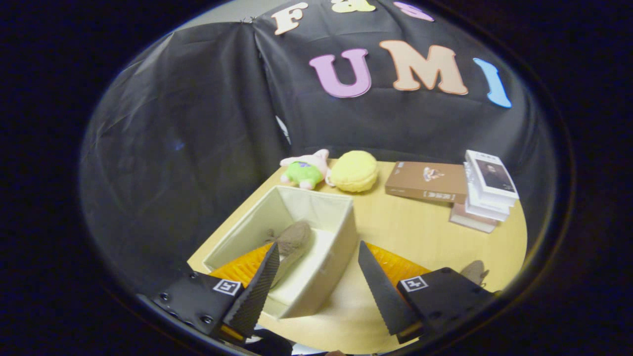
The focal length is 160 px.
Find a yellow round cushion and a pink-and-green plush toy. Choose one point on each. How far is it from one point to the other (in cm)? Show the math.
Yellow round cushion: pixel (354, 169), depth ~ 51.4 cm
Pink-and-green plush toy: pixel (306, 172), depth ~ 57.6 cm
Difference in the image plane ~ 16.0 cm
Depth difference = 57.6 - 51.4 = 6.2 cm
Straight-line distance = sqrt(difference in the image plane**2 + depth difference**2) = sqrt(16.0**2 + 6.2**2) = 17.2 cm
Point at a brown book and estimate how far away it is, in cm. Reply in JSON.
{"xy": [421, 179], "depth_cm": 45.6}
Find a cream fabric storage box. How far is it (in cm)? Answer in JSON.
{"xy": [289, 205], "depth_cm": 41.6}
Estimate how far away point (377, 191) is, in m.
0.539
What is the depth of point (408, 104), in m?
0.585
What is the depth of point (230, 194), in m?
0.715
